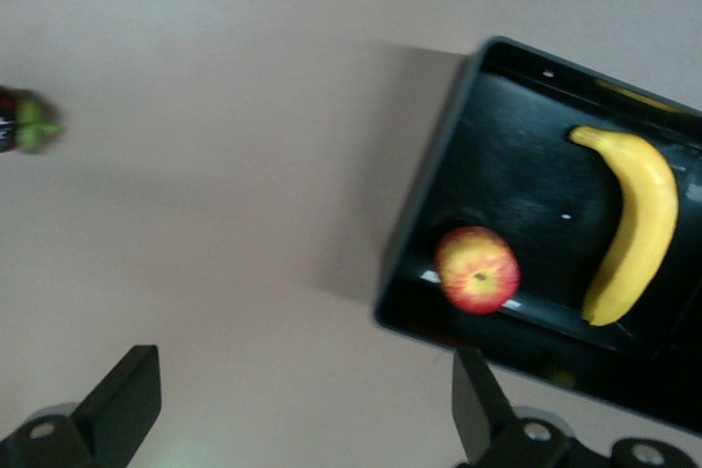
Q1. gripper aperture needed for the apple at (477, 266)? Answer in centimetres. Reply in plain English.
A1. To grasp the apple at (477, 266), the gripper must open about 6.7cm.

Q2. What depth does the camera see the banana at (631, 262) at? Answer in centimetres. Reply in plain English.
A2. The banana at (631, 262) sits 44.2cm from the camera.

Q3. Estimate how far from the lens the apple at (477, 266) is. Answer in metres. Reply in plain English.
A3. The depth of the apple at (477, 266) is 0.424m.

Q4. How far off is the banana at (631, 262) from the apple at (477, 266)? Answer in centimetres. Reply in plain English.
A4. The real-world distance between the apple at (477, 266) and the banana at (631, 262) is approximately 14.5cm.

